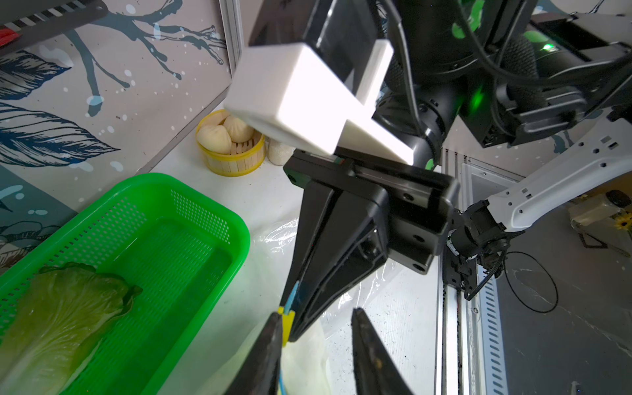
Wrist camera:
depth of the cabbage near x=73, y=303 11.6 inches.
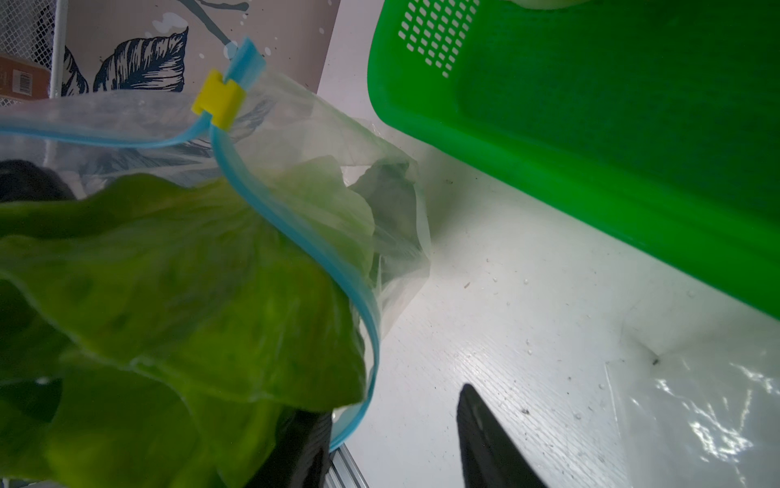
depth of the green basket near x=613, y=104 8.0 inches.
